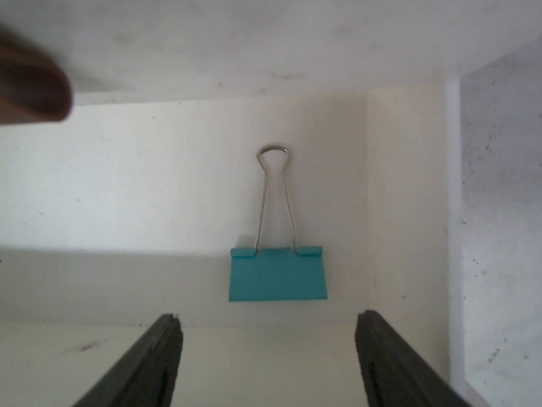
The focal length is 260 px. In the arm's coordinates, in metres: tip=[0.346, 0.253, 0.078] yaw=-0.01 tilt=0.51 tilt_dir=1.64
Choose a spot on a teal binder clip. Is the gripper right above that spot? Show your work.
Teal binder clip: at (272, 275)
Going straight down, the gripper lands at: (270, 286)
Gap right in the picture ≈ 0.001 m
Gap up in the picture ≈ 0.005 m
Picture right, in the arm's axes = (cos(yaw), sin(yaw)) = (cos(-0.01), sin(-0.01)) = (1.000, -0.010)
Picture up, in the arm's axes = (-sin(yaw), cos(yaw)) = (0.010, 1.000)
Move = gap right × picture right + gap up × picture up = 0.001 × (1.000, -0.010) + 0.005 × (0.010, 1.000) = (0.001, 0.005) m
Target = tip + move = (0.346, 0.253) + (0.001, 0.005) = (0.347, 0.258) m
Distance to move = √(0.001² + 0.005²) = 0.005 m
Lined up (within 0.02 m)? 0.005 < 0.02, so yes
